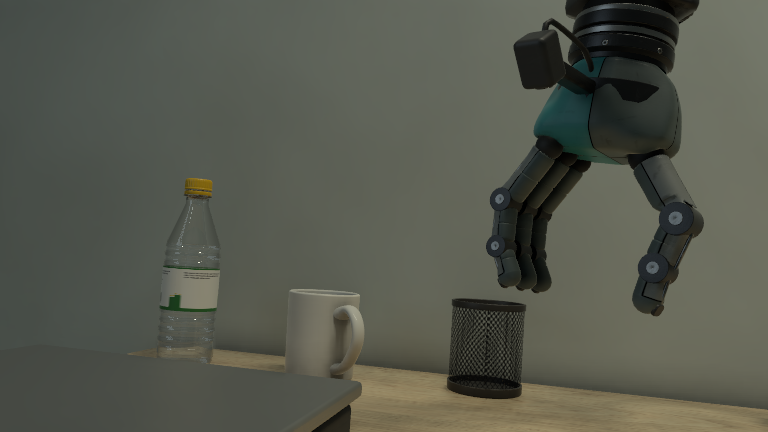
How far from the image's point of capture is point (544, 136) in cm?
38.6

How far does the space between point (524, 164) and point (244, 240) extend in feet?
1.89

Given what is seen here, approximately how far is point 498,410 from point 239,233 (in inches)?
17.16

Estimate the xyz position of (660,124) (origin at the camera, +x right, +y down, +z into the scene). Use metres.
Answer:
(0.148, -0.049, 0.353)

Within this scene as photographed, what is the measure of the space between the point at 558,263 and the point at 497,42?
28.7cm

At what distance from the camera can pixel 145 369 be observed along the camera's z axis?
46.7 cm

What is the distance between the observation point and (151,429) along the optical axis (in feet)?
1.05

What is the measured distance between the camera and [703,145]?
0.77 meters

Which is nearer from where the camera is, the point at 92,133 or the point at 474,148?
the point at 474,148

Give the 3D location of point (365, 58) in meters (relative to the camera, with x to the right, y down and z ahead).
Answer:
(-0.025, -0.209, 0.873)

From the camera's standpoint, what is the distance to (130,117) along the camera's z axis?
0.95 m

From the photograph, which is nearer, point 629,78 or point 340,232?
point 629,78

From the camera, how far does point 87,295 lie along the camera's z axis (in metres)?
0.95

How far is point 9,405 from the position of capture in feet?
1.14

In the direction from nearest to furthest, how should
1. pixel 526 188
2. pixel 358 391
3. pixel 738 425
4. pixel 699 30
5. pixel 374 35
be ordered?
pixel 526 188, pixel 358 391, pixel 738 425, pixel 699 30, pixel 374 35

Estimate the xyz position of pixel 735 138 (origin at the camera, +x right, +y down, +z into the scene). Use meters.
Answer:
(0.406, -0.089, 0.760)

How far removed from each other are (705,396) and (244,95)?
2.264 feet

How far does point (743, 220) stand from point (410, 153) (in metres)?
0.40

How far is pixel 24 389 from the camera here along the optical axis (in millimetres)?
385

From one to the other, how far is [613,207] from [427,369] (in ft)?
0.99

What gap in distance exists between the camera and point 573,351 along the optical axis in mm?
785

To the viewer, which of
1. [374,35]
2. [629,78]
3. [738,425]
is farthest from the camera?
[374,35]

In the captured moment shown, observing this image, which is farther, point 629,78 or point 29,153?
point 29,153
